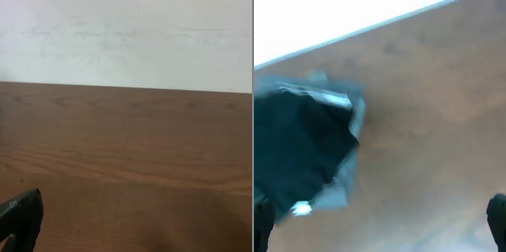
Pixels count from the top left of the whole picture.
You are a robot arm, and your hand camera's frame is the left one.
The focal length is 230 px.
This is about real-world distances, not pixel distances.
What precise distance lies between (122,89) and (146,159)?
302mm

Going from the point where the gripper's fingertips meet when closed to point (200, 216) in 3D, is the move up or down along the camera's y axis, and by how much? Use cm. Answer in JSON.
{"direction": "down", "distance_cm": 7.9}

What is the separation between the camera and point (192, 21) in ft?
1.676

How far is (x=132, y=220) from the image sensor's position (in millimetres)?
280

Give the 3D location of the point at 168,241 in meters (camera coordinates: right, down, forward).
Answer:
(0.048, 0.131, 0.252)

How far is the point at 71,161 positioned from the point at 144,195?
0.465ft

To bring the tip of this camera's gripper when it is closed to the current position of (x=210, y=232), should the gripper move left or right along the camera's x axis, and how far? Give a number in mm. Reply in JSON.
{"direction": "right", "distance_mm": 88}

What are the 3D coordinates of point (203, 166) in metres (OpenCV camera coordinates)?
(0.123, 0.064, 0.350)

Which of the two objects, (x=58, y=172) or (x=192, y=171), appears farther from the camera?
(x=58, y=172)

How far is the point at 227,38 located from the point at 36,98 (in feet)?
1.625

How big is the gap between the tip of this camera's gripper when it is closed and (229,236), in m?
0.210

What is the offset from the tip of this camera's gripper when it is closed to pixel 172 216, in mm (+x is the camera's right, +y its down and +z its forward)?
(47, 78, 185)

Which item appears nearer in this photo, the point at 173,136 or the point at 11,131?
the point at 173,136

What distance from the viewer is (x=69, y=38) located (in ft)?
2.007

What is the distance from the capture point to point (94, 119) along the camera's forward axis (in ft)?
1.640

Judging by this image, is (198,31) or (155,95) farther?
(155,95)

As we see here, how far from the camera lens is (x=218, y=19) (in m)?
0.495

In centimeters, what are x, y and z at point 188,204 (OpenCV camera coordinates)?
(8.3, 10.3, 29.2)

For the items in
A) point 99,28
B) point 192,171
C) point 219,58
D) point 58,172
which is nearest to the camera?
point 192,171

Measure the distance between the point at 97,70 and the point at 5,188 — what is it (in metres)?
0.391

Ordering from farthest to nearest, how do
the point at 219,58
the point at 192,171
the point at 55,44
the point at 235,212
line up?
the point at 55,44
the point at 219,58
the point at 192,171
the point at 235,212

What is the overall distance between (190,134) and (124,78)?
11.13 inches

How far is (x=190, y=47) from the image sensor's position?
54.2 centimetres

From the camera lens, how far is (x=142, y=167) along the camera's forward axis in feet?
1.179

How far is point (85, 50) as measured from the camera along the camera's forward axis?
61.8cm

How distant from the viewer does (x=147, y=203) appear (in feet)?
0.985

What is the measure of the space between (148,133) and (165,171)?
0.110 metres
